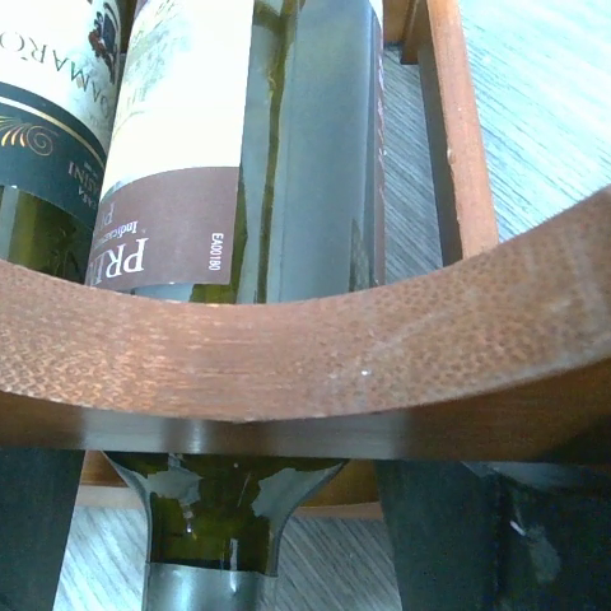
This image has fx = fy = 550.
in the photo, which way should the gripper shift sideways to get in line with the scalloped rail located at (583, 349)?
Right.
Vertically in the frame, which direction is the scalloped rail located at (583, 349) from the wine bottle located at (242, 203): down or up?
Down.
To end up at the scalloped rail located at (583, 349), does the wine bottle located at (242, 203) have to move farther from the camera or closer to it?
Closer.
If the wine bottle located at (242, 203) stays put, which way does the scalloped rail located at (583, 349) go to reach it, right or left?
Left.
